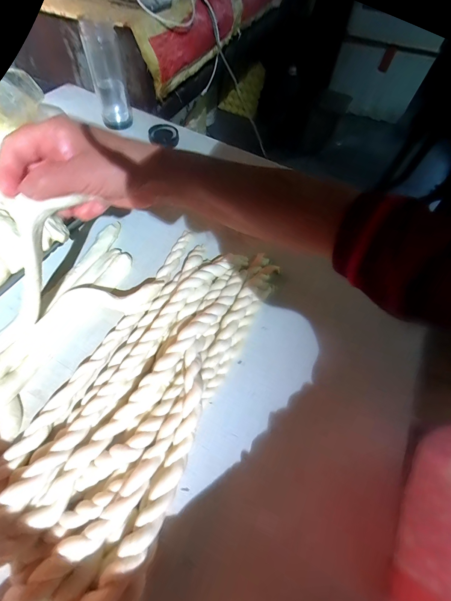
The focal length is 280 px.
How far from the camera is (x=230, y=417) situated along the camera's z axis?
33.3 centimetres

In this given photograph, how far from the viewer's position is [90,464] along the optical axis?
0.272 metres

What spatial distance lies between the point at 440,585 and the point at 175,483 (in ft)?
0.725

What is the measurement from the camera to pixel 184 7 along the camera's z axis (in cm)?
65.6

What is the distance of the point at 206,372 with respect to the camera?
0.331 m

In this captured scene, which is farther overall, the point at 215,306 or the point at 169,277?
the point at 169,277

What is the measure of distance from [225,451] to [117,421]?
0.126m

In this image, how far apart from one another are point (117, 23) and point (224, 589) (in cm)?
89.4

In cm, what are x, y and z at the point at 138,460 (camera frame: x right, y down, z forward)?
(-8.8, 16.1, 27.7)

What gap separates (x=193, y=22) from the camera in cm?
65.9

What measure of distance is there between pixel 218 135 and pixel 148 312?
2335mm

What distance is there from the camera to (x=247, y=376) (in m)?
0.361

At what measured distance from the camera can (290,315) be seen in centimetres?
41.0

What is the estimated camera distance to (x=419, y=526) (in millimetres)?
247

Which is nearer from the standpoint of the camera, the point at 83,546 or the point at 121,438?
the point at 83,546

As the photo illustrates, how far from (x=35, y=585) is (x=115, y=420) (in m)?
0.132

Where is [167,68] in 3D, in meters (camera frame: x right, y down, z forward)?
(-0.137, -0.550, 0.651)

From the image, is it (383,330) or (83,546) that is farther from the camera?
(383,330)

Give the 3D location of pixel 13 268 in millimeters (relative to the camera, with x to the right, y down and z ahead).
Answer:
(-263, -40, 341)

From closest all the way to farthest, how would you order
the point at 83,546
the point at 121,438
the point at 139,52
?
the point at 83,546 < the point at 121,438 < the point at 139,52

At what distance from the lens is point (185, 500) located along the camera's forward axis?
0.290m

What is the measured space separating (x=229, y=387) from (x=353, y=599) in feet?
0.735

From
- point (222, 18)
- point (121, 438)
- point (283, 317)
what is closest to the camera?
point (121, 438)
